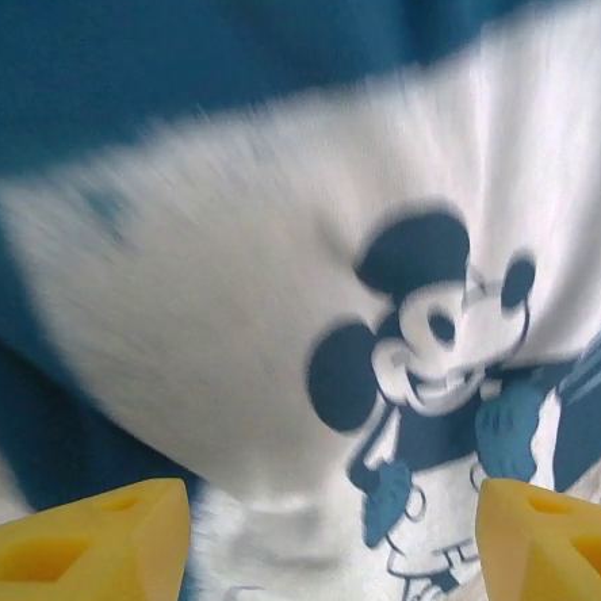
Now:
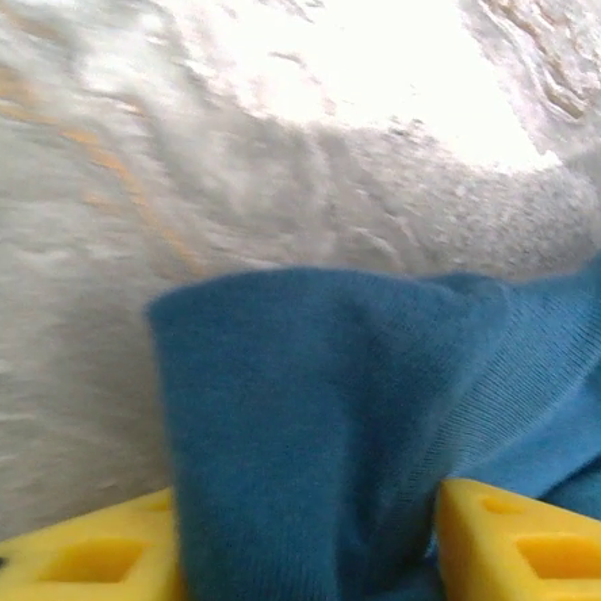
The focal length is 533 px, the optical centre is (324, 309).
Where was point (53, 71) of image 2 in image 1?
out of view
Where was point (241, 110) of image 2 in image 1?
out of view
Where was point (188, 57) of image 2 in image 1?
out of view
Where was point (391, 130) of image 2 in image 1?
out of view
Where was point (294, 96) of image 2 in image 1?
out of view
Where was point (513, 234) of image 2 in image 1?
out of view
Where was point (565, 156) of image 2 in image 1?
out of view
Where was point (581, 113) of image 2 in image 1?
out of view
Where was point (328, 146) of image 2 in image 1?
out of view
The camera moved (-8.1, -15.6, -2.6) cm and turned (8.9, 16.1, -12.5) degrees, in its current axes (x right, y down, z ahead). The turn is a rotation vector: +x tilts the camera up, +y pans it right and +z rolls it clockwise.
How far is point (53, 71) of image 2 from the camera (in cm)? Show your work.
Same point in image 1: out of view, so can't triangulate
Depth by eye ~ 7.4 cm
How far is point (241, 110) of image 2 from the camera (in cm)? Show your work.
Same point in image 1: out of view, so can't triangulate
Depth by eye ~ 9.4 cm
